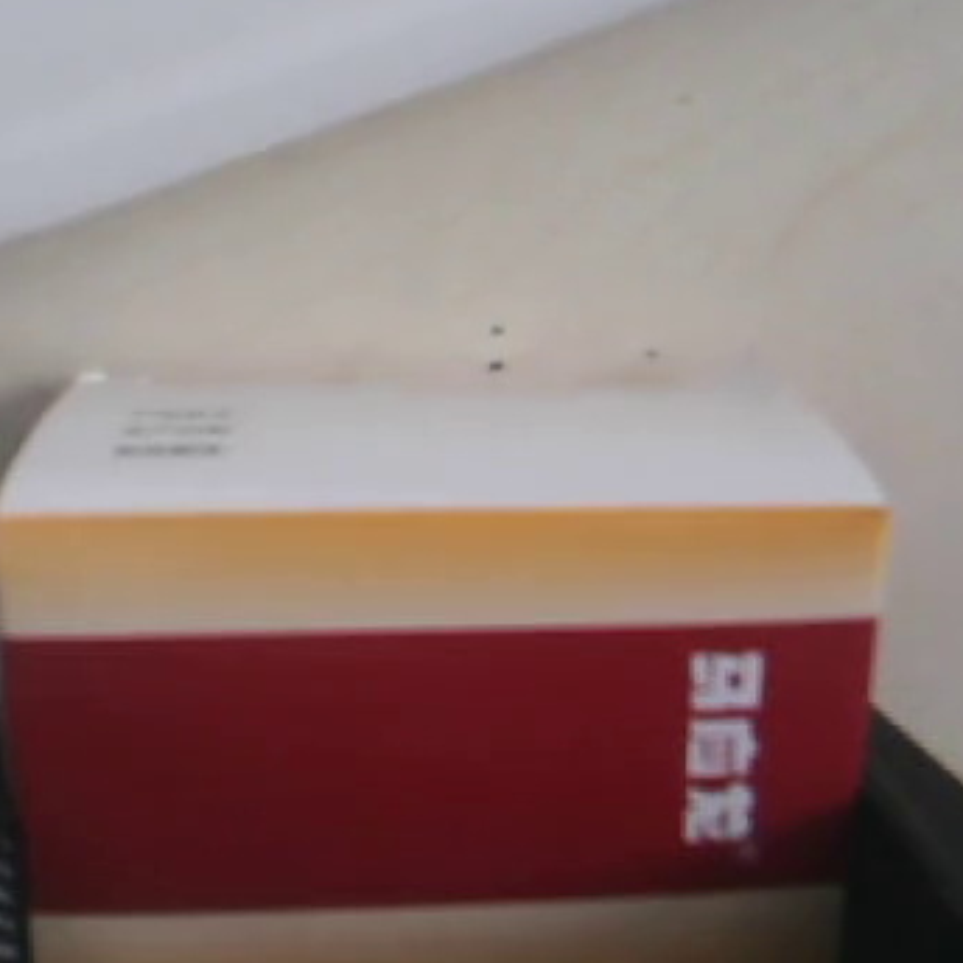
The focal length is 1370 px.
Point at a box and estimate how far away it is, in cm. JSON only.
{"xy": [435, 715], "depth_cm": 8.9}
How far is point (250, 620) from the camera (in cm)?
8.7
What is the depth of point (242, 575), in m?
0.086
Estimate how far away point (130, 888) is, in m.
0.091
